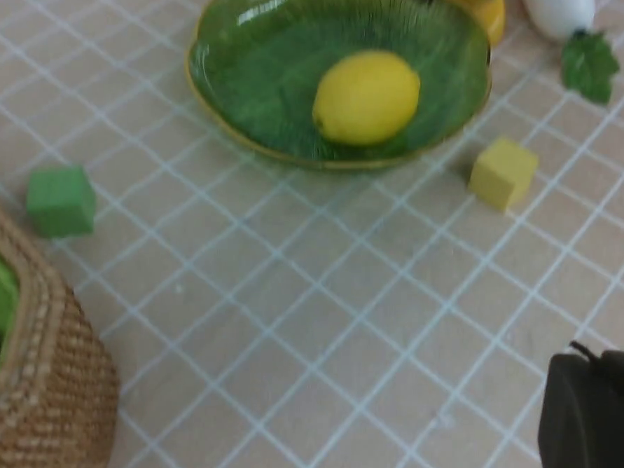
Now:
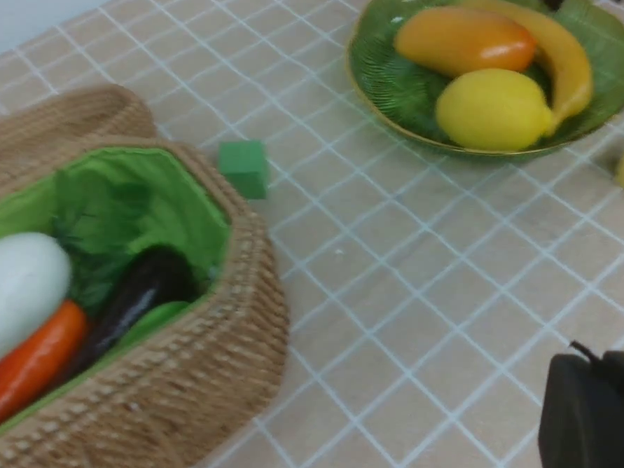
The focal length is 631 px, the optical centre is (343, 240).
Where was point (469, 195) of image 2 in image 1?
[321, 214]
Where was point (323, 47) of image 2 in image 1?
[159, 51]
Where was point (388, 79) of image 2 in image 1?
[235, 85]
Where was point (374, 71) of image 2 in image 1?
[218, 76]
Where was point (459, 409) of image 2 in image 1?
[315, 460]
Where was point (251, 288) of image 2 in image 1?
[47, 367]
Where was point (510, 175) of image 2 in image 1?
[365, 189]
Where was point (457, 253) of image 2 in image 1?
[311, 281]
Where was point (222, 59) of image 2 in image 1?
[39, 69]
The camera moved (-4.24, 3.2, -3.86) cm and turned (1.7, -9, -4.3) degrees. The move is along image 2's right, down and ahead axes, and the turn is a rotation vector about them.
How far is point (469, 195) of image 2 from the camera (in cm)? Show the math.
In image 1: (321, 214)
Lens distortion: small
With the camera's turn undone = (321, 214) rotated by (-1.7, 9, 4.3) degrees = (422, 235)
Parallax in x = 422 - 469 = -47 px
Pixels from centre = 422 - 343 = 79 px
Depth = (focal length * move right - pixels from centre * move ahead) / parallax = (631 * (-4.24) - 79 * (-3.86)) / (-47) = (-2675.44 - (-304.94)) / (-47) = -2370.5 / (-47) = 50.4 cm
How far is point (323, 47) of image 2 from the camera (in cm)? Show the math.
In image 1: (159, 51)
Lens distortion: small
With the camera's turn undone = (159, 51) rotated by (-1.7, 9, 4.3) degrees = (277, 68)
Parallax in x = 277 - 323 = -46 px
Pixels from centre = 277 - 343 = -66 px
Depth = (focal length * move right - pixels from centre * move ahead) / parallax = (631 * (-4.24) - (-66) * (-3.86)) / (-46) = (-2675.44 - 254.76) / (-46) = -2930.2 / (-46) = 63.7 cm
